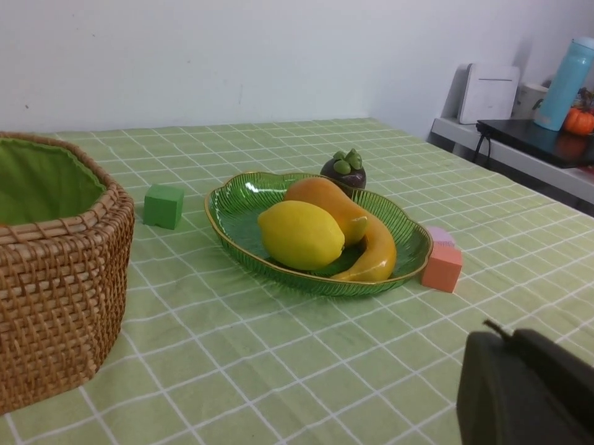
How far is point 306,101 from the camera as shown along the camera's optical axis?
1054 millimetres

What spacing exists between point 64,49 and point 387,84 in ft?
2.202

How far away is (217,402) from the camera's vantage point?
1.293ft

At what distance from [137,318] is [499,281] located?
0.407 metres

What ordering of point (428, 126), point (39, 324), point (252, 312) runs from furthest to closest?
1. point (428, 126)
2. point (252, 312)
3. point (39, 324)

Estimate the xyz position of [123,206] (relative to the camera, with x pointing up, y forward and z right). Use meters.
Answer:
(0.011, 0.378, -0.118)

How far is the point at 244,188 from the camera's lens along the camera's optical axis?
65.3 centimetres

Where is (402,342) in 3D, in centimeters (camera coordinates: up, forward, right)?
(-10.8, 50.1, 9.4)

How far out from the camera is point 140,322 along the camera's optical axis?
1.494 feet

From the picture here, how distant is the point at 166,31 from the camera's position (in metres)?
0.817

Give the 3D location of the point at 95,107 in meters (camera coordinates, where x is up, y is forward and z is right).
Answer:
(0.164, 0.799, -0.288)

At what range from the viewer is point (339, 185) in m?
0.705

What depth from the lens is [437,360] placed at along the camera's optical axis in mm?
489

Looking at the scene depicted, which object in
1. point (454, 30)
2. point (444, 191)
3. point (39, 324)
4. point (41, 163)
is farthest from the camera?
point (454, 30)

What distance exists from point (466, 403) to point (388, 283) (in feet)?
1.382

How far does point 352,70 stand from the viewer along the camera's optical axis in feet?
3.597

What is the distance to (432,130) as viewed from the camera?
1363 millimetres

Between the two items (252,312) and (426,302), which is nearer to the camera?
(252,312)

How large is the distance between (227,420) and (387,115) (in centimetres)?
95.8

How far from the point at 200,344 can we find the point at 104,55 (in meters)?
0.504

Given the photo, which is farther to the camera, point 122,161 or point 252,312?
point 122,161

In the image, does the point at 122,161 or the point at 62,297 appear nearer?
the point at 62,297

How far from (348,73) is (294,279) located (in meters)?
0.684
